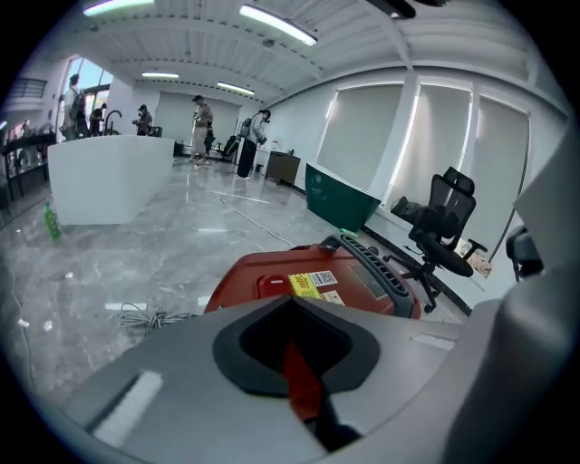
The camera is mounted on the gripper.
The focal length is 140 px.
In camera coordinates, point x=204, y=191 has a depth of 147cm.
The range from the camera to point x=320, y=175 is 168cm.
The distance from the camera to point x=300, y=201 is 230cm.
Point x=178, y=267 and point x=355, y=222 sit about 171cm from each other.
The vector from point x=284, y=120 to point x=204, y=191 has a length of 367cm.
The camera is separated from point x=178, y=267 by 52cm.
